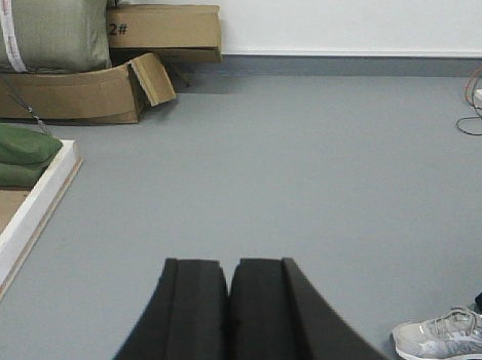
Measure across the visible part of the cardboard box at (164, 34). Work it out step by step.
Real size ~ 24.9 cm
Opposite edges: (164, 5), (164, 59)
Size in pixels = 59 - 5 = 54 px
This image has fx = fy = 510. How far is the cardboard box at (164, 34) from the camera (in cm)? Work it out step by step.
Depth = focal length * real size / size in pixels = 510 * 24.9 / 54 = 235.2 cm
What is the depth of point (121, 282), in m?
1.36
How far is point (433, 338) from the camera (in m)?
1.11
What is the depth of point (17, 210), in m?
1.61
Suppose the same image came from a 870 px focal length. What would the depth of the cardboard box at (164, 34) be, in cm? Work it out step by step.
Depth = focal length * real size / size in pixels = 870 * 24.9 / 54 = 401.2 cm
